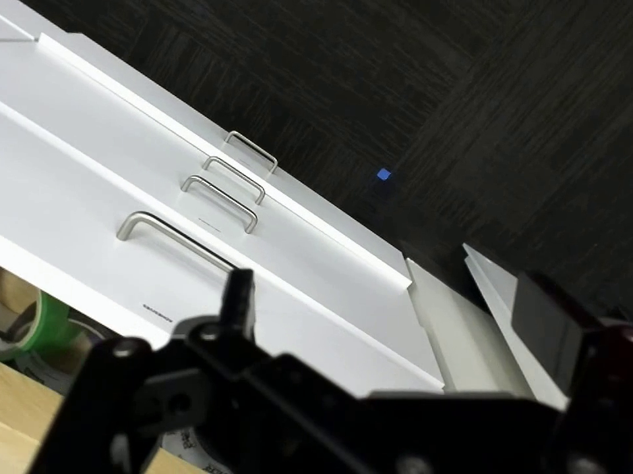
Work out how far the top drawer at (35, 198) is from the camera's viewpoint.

32.2 centimeters

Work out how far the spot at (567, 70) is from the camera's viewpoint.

102.9 centimeters

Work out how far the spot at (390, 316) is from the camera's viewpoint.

74.7 centimeters

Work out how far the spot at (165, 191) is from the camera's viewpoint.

59.9 centimeters

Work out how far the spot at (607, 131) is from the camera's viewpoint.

107.7 centimeters

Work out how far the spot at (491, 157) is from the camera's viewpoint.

109.9 centimeters

